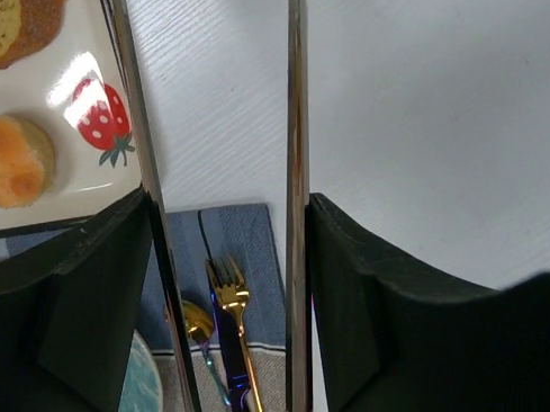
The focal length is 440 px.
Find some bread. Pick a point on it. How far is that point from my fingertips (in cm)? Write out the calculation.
Where the fingertips would meet: pixel (227, 198), depth ≈ 14.9 cm
Bread: pixel (5, 160), depth ≈ 28.8 cm
Ahead = object depth − fingertip depth = 28.8 − 14.9 = 13.9 cm
Right of the fingertips ≈ -15.2 cm
Down from the fingertips ≈ -0.9 cm
Total distance = √(ahead² + right² + down²) = √(13.9² + (-15.2)² + (-0.9)²) = 20.6 cm
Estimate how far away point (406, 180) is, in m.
0.299
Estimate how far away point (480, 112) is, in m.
0.282
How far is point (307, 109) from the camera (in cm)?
29.4
